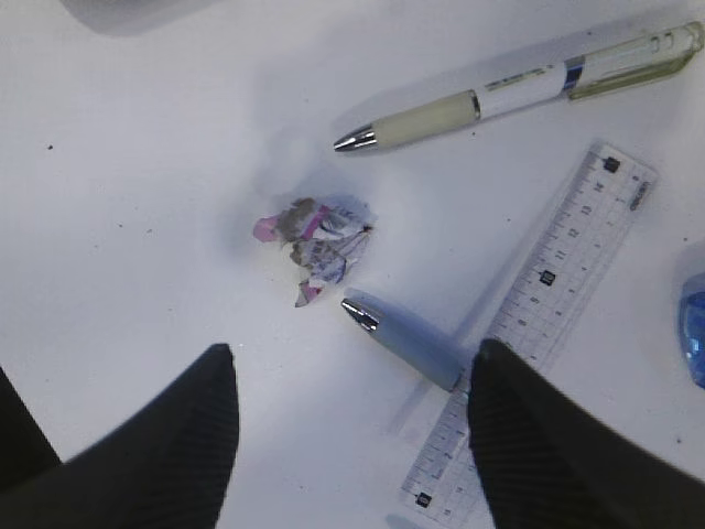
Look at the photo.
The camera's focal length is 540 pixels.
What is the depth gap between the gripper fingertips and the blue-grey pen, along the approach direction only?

roughly 7.9 centimetres

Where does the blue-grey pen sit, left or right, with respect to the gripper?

right

